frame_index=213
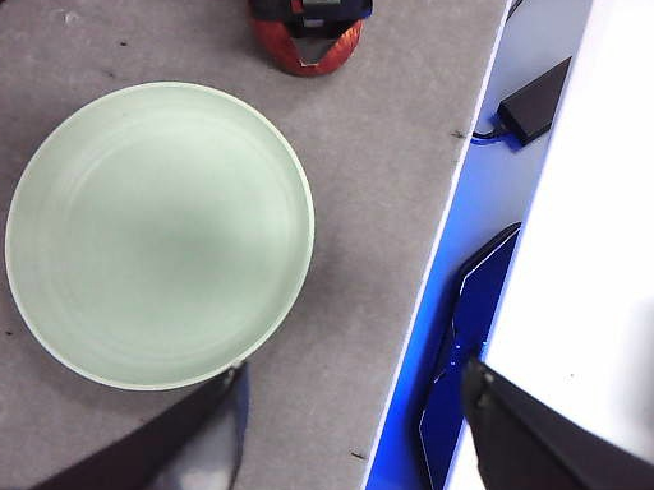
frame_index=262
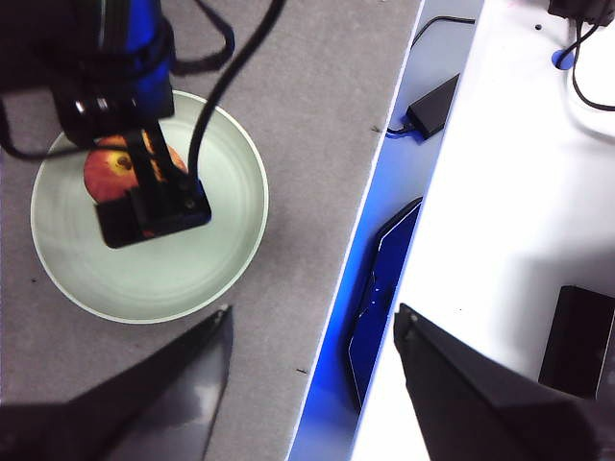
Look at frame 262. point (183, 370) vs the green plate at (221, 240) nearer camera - point (183, 370)
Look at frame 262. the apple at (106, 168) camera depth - 0.315 m
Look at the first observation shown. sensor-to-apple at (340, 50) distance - 0.372 m
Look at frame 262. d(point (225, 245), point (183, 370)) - 0.289 m
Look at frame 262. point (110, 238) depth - 0.293 m
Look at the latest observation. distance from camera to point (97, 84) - 0.214 m
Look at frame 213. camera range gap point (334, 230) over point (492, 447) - 0.278 m
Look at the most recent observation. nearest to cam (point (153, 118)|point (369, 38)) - point (153, 118)
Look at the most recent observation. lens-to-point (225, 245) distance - 0.376 m
